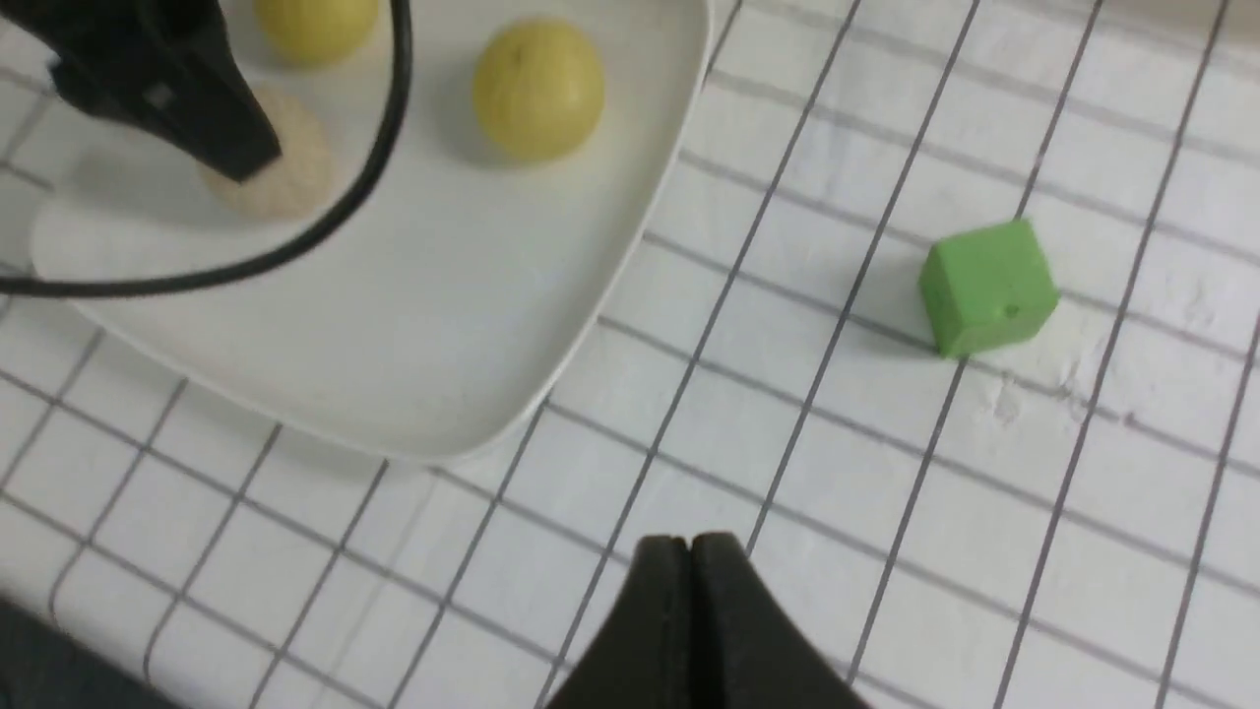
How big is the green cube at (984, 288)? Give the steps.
Real span ≈ 4.5 cm
Endpoints: (926, 304), (1050, 272)
Apparent span = √((1050 - 926)² + (304 - 272)²) = 128 px
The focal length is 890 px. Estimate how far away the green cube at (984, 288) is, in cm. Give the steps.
Depth = focal length · real span / apparent span = 890 · 4.5 / 128 = 31.3 cm
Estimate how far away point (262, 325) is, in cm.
37.8
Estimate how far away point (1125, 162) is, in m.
0.372
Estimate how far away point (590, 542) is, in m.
0.343
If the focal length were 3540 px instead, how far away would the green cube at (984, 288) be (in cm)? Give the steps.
Depth = focal length · real span / apparent span = 3540 · 4.5 / 128 = 124.5 cm
